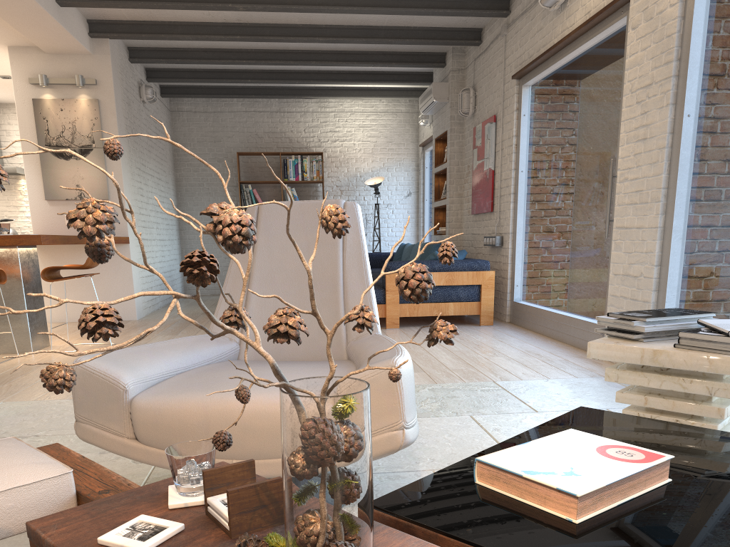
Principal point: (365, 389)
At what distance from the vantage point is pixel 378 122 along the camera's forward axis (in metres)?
10.0

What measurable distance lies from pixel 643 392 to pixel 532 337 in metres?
3.32

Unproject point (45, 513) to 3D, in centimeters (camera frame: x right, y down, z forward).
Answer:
(-63, 24, 123)

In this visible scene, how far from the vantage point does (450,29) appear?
6641mm

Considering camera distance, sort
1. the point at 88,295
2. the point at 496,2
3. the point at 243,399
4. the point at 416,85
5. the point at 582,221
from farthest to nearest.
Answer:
the point at 416,85
the point at 88,295
the point at 496,2
the point at 582,221
the point at 243,399

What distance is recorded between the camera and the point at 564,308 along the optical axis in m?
5.19

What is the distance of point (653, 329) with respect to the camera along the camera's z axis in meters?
2.04

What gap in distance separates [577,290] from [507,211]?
1.59m

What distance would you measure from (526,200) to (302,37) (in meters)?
2.94

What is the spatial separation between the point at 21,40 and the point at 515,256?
531 cm

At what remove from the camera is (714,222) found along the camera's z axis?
10.9ft

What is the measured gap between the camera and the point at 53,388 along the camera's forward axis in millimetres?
598

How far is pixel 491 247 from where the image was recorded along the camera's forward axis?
6.69m

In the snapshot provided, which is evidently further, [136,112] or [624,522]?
[136,112]

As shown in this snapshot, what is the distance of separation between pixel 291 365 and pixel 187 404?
480mm

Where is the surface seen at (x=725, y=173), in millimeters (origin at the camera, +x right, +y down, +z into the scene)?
(1862, -1116, 3212)

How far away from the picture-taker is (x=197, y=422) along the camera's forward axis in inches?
68.5

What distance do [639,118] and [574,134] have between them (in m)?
1.12

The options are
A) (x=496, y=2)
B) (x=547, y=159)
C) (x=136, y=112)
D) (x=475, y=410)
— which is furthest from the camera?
(x=136, y=112)

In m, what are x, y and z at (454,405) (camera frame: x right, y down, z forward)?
(0.46, 0.09, 3.23)

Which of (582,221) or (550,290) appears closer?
(582,221)

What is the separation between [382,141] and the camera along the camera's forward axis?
10.1 meters

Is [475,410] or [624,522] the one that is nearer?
[624,522]
